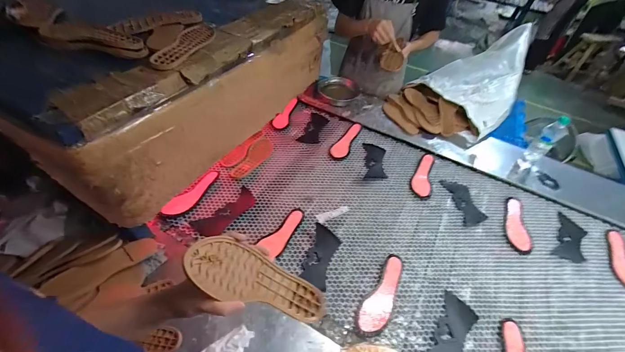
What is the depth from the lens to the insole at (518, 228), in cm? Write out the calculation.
Edges: (508, 198), (523, 252)
Physical size parallel to the image plane ≈ 19.4 cm
Size in pixels = sqrt((523 - 508)^2 + (252 - 198)^2) = 56 px
Focal length ≈ 280 px
Depth = focal length * physical size / size in pixels = 280 * 19.4 / 56 = 97.0 cm
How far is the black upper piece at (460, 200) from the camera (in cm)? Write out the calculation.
Edges: (445, 180), (472, 226)
Physical size parallel to the image plane ≈ 19.3 cm
Size in pixels = sqrt((472 - 445)^2 + (226 - 180)^2) = 53 px
Depth = focal length * physical size / size in pixels = 280 * 19.3 / 53 = 102.0 cm
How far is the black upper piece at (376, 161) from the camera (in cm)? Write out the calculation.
Edges: (373, 144), (374, 179)
Physical size parallel to the image plane ≈ 14.1 cm
Size in pixels = sqrt((374 - 373)^2 + (179 - 144)^2) = 35 px
Depth = focal length * physical size / size in pixels = 280 * 14.1 / 35 = 112.8 cm
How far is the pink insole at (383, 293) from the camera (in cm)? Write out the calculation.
Edges: (400, 259), (363, 332)
Physical size parallel to the image plane ≈ 22.2 cm
Size in pixels = sqrt((400 - 363)^2 + (332 - 259)^2) = 82 px
Depth = focal length * physical size / size in pixels = 280 * 22.2 / 82 = 75.8 cm
